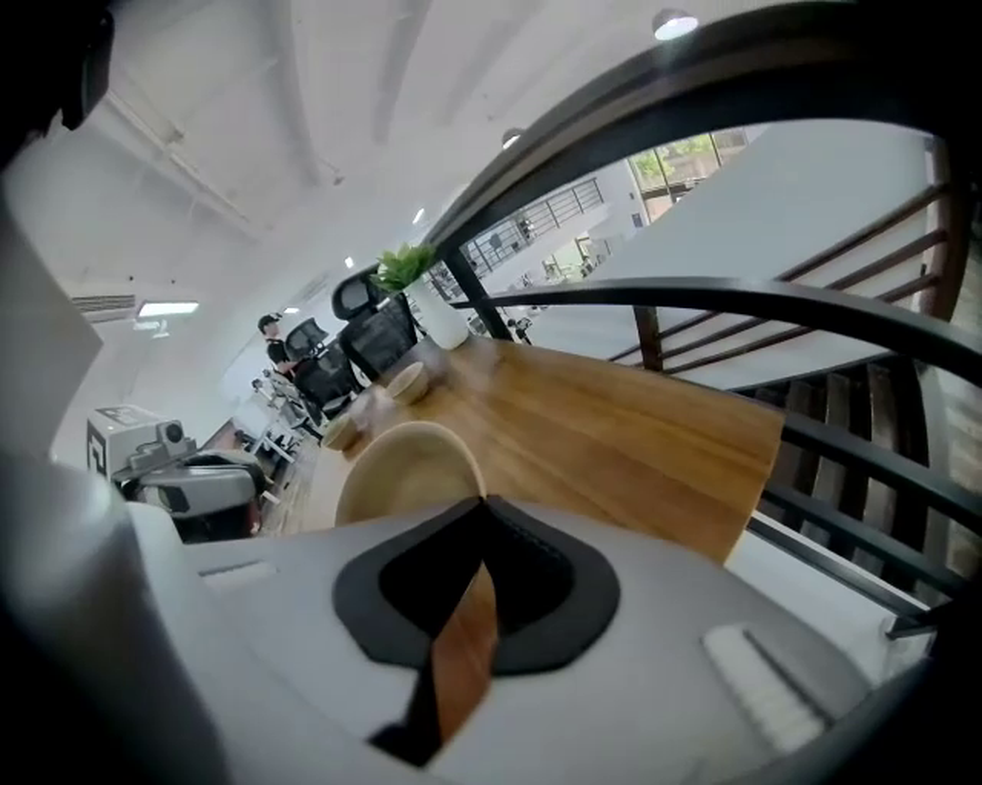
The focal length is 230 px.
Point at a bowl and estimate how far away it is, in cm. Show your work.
Location: (404, 391)
Edges: (395, 400), (425, 370)
Size in pixels = sqrt((425 - 395)^2 + (400 - 370)^2) = 42 px
Real size: about 10.3 cm
Depth = focal length * real size / size in pixels = 230 * 10.3 / 42 = 56.4 cm
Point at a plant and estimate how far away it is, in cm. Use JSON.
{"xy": [401, 269], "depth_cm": 52.3}
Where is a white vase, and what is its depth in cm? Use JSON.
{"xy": [445, 322], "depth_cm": 62.3}
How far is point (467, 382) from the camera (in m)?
0.46
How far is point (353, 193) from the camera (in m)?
3.36
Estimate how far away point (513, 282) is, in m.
5.51
